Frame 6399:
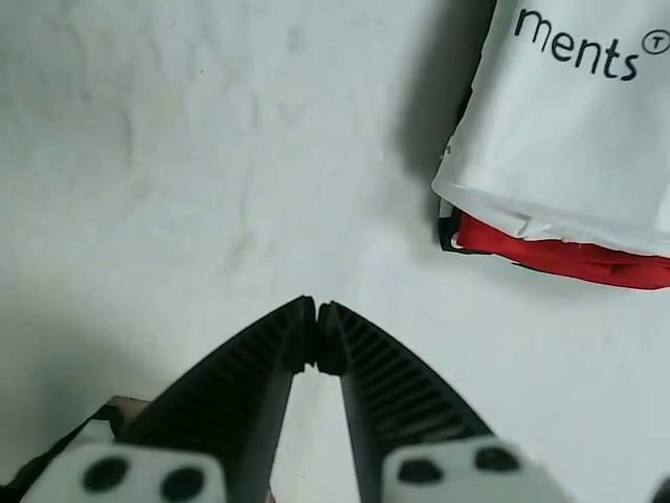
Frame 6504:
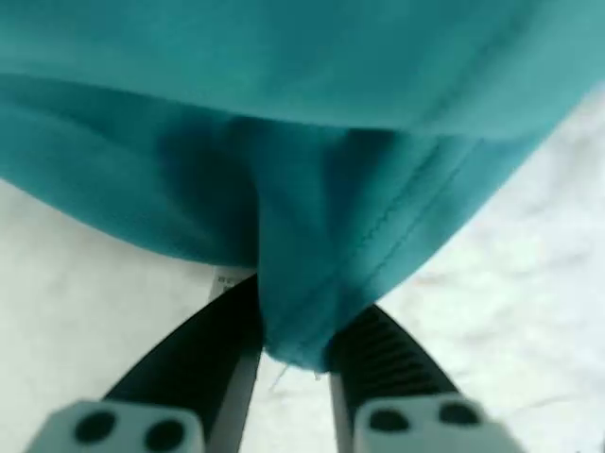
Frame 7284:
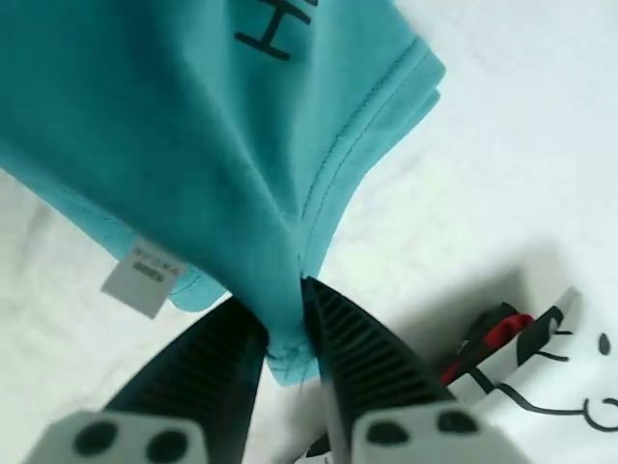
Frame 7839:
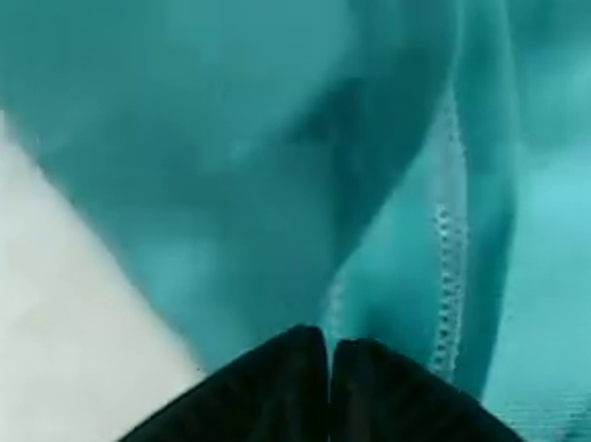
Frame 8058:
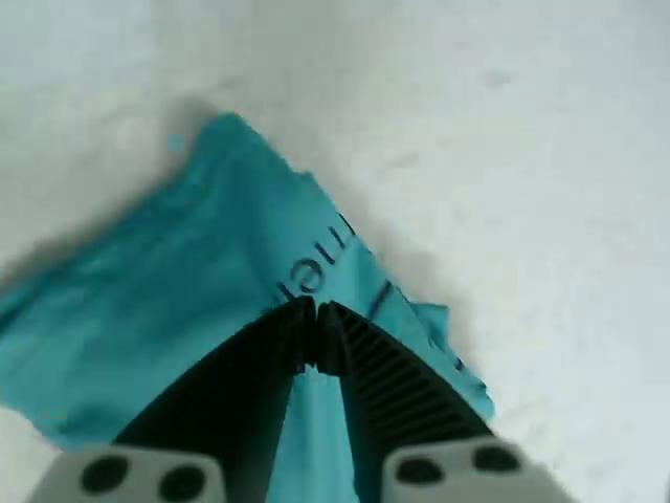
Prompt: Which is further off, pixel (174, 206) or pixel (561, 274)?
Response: Pixel (561, 274)

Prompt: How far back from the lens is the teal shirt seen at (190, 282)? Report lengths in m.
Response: 0.191 metres

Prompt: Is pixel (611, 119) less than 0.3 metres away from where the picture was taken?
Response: Yes

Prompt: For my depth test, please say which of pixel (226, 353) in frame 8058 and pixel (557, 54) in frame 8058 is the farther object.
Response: Pixel (557, 54) in frame 8058

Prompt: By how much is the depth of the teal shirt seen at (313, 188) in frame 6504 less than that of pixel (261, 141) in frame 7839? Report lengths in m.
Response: 0.048 metres

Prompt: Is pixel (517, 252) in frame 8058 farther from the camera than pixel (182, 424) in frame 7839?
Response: Yes

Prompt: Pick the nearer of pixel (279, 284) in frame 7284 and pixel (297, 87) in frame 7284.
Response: Pixel (279, 284) in frame 7284

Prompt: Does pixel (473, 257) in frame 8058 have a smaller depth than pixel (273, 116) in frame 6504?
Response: No

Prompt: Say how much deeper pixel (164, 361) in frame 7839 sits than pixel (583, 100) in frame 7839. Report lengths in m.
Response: 0.036 metres

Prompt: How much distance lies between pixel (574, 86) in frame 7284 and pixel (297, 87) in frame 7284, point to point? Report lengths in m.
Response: 0.133 metres

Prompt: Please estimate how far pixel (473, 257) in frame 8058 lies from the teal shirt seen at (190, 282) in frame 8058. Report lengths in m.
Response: 0.123 metres

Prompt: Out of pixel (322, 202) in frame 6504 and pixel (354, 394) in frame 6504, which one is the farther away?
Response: Pixel (322, 202) in frame 6504

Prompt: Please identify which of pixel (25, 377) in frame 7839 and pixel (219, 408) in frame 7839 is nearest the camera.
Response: Pixel (219, 408) in frame 7839

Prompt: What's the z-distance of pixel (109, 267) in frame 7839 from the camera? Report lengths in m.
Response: 0.172 metres

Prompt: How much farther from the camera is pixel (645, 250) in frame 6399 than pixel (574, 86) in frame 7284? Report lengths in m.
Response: 0.031 metres

